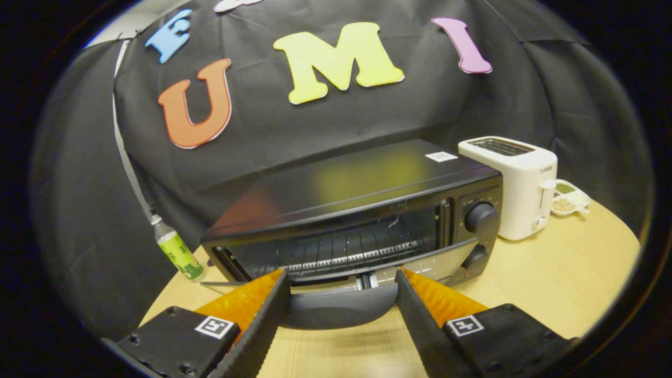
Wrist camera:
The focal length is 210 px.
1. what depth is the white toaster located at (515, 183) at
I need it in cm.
21.9 centimetres
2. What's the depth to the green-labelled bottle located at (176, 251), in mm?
338 millimetres
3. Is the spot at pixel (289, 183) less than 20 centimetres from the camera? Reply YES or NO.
NO
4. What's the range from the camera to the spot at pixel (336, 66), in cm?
50.9 centimetres
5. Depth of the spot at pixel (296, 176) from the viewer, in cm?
32.3 centimetres
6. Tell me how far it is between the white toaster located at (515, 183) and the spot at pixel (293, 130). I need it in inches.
21.0 inches
